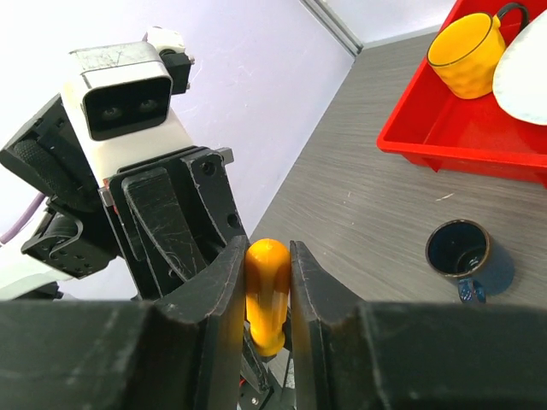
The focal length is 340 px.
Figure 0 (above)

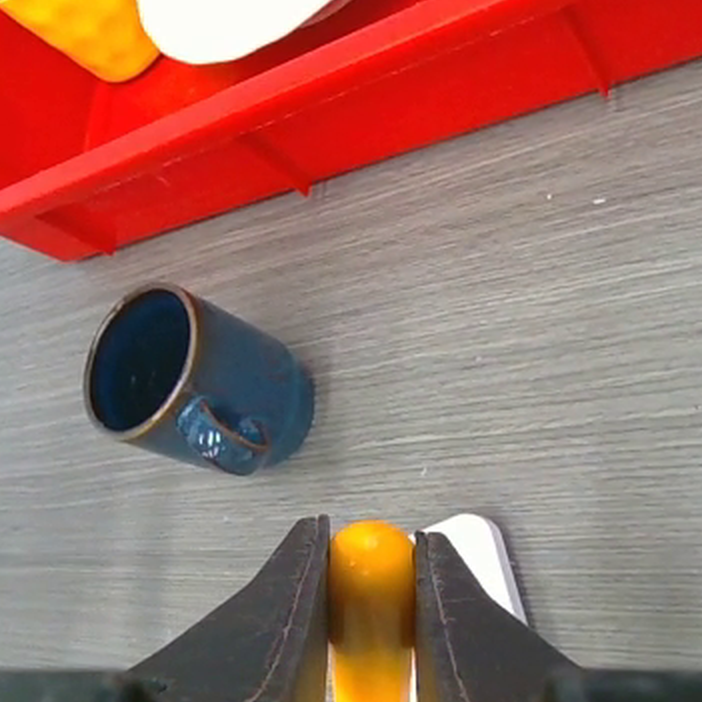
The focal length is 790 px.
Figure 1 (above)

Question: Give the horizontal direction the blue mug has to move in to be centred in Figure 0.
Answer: left

